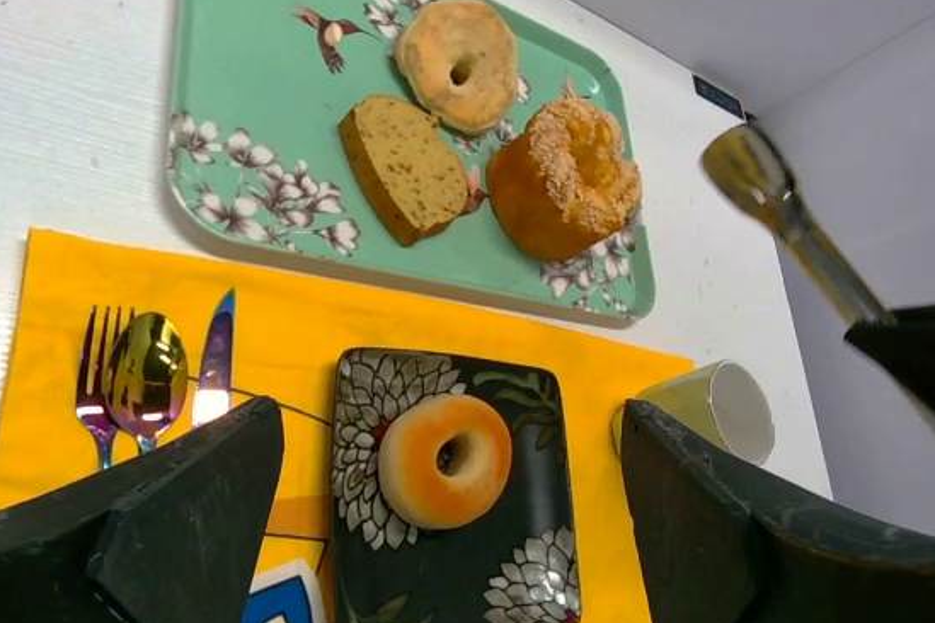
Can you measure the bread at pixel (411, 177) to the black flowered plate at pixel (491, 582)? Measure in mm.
The distance is about 295 millimetres.
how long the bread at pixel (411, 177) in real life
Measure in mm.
Around 112 millimetres long.
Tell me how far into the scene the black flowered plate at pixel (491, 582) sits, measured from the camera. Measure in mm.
I'd estimate 455 millimetres.
